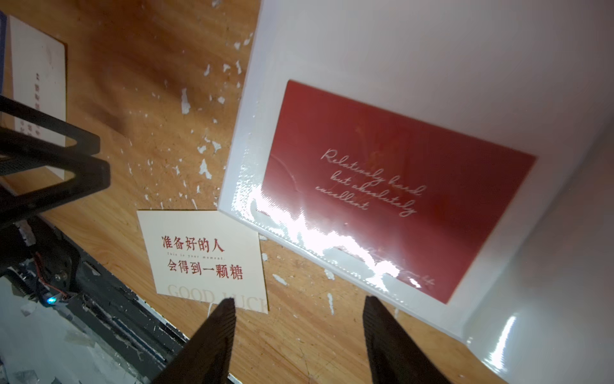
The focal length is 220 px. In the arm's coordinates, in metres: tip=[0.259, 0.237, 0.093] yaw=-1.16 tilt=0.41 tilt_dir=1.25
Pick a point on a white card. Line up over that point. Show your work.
White card: pixel (203, 250)
Where the gripper would land: (332, 240)
Gap right in the picture ~ -0.131 m
Gap up in the picture ~ -0.031 m
Picture right, in the arm's axes = (cos(yaw), sin(yaw)) = (cos(-1.16), sin(-1.16)) = (0.399, -0.917)
Picture up, in the arm's axes = (-sin(yaw), cos(yaw)) = (0.917, 0.399)
Move = gap right * picture right + gap up * picture up = -0.131 * (0.399, -0.917) + (-0.031) * (0.917, 0.399) = (-0.081, 0.108) m
New position = tip + move = (0.259, 0.237) + (-0.081, 0.108) = (0.178, 0.345) m
Distance to move = sqrt((-0.081)**2 + 0.108**2) = 0.135 m
Lined up before the move (within 0.02 m)? 0.135 >= 0.02, so no
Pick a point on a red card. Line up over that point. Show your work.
Red card: pixel (412, 187)
Where the gripper would land: (332, 240)
Gap right in the picture ~ 0.050 m
Gap up in the picture ~ 0.043 m
Picture right, in the arm's axes = (cos(yaw), sin(yaw)) = (cos(-1.16), sin(-1.16)) = (0.399, -0.917)
Picture up, in the arm's axes = (-sin(yaw), cos(yaw)) = (0.917, 0.399)
Move = gap right * picture right + gap up * picture up = 0.050 * (0.399, -0.917) + 0.043 * (0.917, 0.399) = (0.059, -0.029) m
New position = tip + move = (0.259, 0.237) + (0.059, -0.029) = (0.318, 0.208) m
Distance to move = sqrt(0.059**2 + (-0.029)**2) = 0.066 m
Lined up before the move (within 0.02 m)? 0.066 >= 0.02, so no
